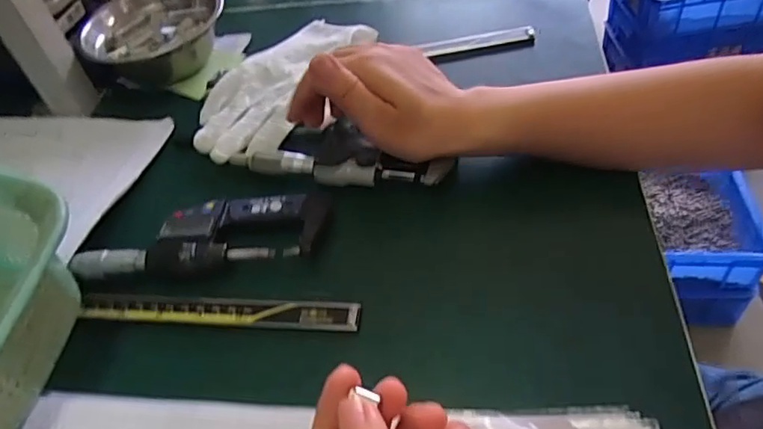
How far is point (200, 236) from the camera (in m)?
0.358
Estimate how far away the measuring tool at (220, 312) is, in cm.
33.8
